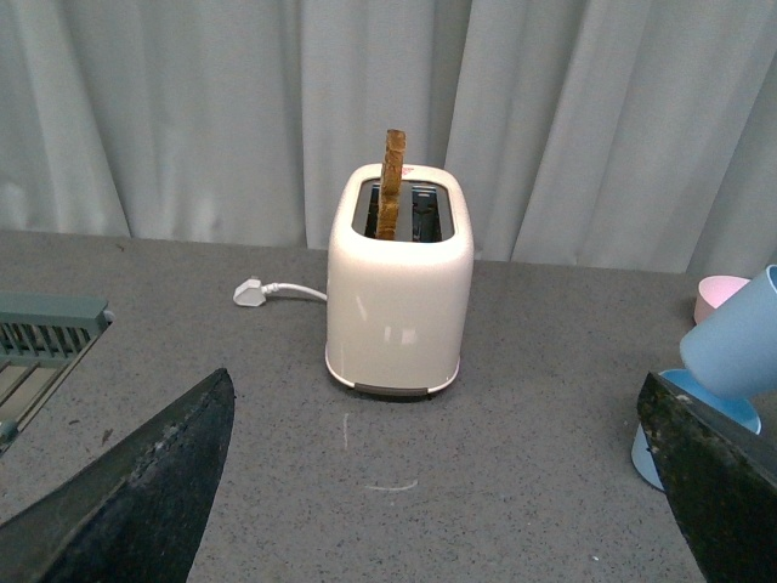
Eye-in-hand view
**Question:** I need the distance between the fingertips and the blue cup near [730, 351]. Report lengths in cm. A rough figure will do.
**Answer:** 35 cm.

